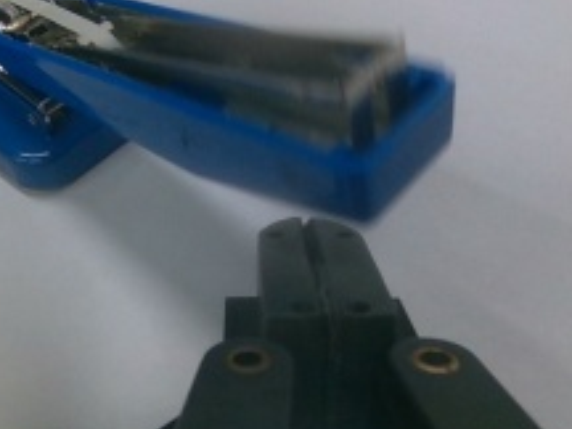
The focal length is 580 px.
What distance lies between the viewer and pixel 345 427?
0.076 m

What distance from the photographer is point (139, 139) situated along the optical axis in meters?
0.116

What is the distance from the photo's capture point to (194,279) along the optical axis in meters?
0.131

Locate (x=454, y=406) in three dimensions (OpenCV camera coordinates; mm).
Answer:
(18, 21, 62)

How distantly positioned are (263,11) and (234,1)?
0.011 metres

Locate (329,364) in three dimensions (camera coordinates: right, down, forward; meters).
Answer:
(0.006, 0.020, 0.076)

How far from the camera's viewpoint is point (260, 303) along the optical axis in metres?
0.080

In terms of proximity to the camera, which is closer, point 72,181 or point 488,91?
point 72,181

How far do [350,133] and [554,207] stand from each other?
8.8 cm

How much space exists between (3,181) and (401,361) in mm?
117

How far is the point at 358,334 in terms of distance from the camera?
0.076m

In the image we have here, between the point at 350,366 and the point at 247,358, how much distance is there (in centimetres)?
1.4

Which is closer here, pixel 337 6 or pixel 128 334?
pixel 128 334

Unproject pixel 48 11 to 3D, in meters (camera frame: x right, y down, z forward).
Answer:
(-0.055, -0.047, 0.132)

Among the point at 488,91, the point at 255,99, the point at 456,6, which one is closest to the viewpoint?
the point at 255,99

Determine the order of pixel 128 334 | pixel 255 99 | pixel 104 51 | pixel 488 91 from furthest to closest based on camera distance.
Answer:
pixel 488 91 > pixel 128 334 > pixel 104 51 > pixel 255 99

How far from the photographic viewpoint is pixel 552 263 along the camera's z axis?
13.8 cm

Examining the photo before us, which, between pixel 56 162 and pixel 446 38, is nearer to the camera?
pixel 56 162

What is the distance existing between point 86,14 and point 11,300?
0.218ft

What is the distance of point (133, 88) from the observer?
0.089 metres

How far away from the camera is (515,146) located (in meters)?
0.158

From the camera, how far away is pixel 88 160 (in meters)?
0.145

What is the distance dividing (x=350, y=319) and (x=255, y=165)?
0.083ft
